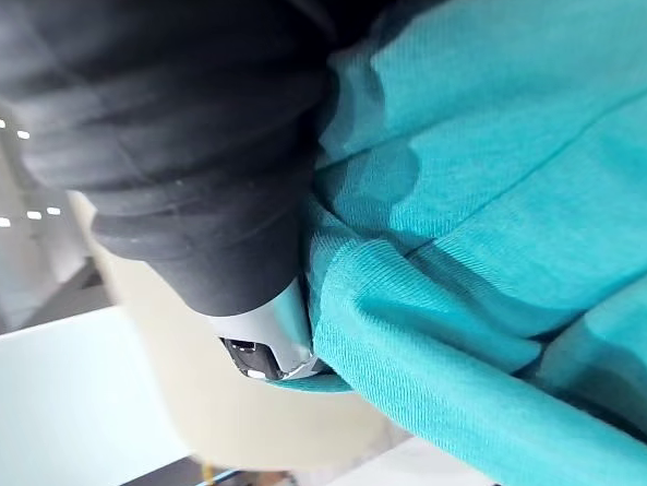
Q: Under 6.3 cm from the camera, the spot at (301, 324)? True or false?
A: false
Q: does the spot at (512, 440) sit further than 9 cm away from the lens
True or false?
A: false
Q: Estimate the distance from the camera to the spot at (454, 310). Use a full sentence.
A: The camera is separated from the spot at (454, 310) by 6.8 cm.
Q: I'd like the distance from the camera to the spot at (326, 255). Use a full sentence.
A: The camera is separated from the spot at (326, 255) by 7.4 cm.
